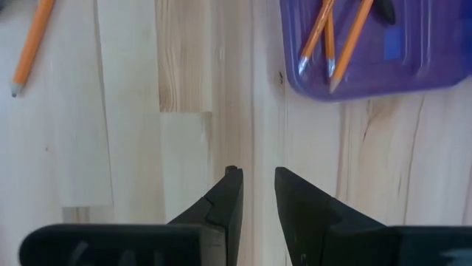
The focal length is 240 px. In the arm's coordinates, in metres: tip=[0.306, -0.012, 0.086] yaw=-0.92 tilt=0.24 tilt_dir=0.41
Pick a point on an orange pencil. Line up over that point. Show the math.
Orange pencil: pixel (308, 48)
Going straight down, the gripper lands at: (242, 142)
Gap right in the picture ≈ 0.052 m
Gap up in the picture ≈ 0.076 m
Picture right, in the arm's axes = (cos(yaw), sin(yaw)) = (cos(-0.92), sin(-0.92)) = (0.606, -0.796)
Picture up, in the arm's axes = (-sin(yaw), cos(yaw)) = (0.796, 0.606)
Move = gap right × picture right + gap up × picture up = 0.052 × (0.606, -0.796) + 0.076 × (0.796, 0.606) = (0.092, 0.005) m
Target = tip + move = (0.306, -0.012) + (0.092, 0.005) = (0.398, -0.007) m
Length of the move = √(0.092² + 0.005²) = 0.092 m
Lined up to begin with (within 0.02 m)? 0.092 ≥ 0.02, so no
